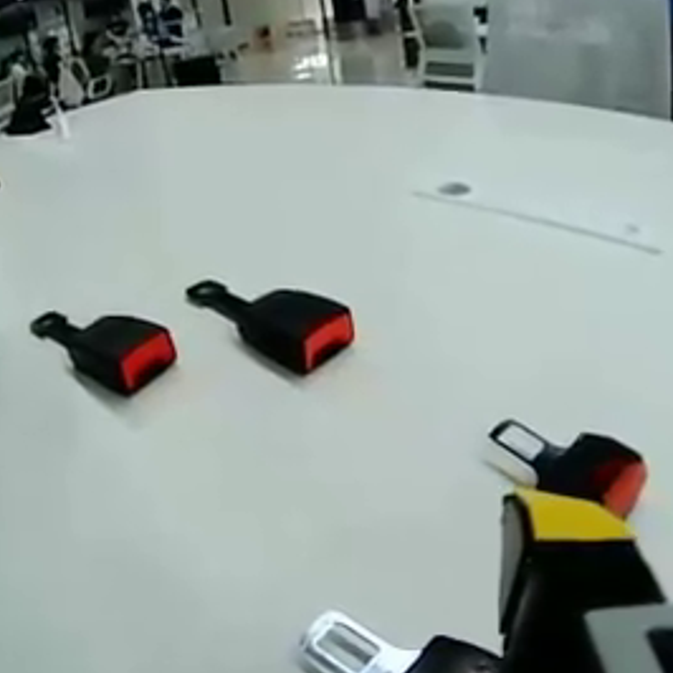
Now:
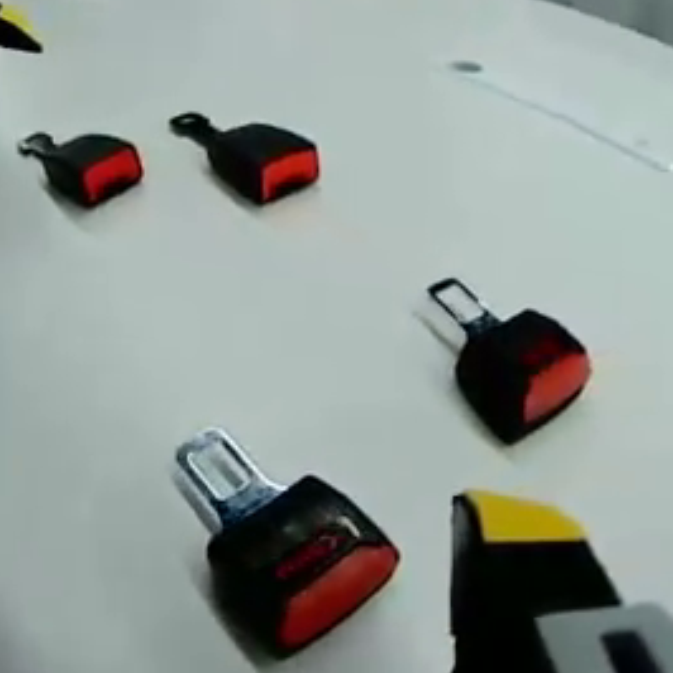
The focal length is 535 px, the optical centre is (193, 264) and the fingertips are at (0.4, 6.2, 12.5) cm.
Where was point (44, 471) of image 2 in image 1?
out of view
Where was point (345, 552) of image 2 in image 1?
out of view
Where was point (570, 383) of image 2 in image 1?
[632, 491]
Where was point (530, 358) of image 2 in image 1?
[597, 480]
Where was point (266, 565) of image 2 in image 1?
out of view
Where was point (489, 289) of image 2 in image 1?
[543, 422]
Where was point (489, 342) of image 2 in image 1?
[557, 473]
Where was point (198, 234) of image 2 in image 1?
[247, 413]
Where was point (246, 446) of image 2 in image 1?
[364, 622]
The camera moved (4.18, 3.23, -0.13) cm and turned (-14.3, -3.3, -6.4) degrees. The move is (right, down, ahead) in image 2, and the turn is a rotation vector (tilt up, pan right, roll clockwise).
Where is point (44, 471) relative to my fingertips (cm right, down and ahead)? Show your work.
Same point in image 1: out of view, so can't triangulate
Depth ≈ 20.1 cm
Right of the camera ≈ -6.1 cm
Down from the camera ≈ 8.5 cm
From the fingertips = (right, down, depth) - fingertips = (-6.1, 8.5, 20.1) - (0.4, 6.2, 12.5) = (-6.5, 2.3, 7.6) cm
Between the fingers? no
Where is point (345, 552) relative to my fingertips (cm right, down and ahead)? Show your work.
Same point in image 1: out of view, so can't triangulate
Depth ≈ 13.2 cm
Right of the camera ≈ 4.3 cm
Down from the camera ≈ 8.2 cm
From the fingertips = (right, down, depth) - fingertips = (4.3, 8.2, 13.2) - (0.4, 6.2, 12.5) = (3.9, 2.0, 0.7) cm
Between the fingers? no
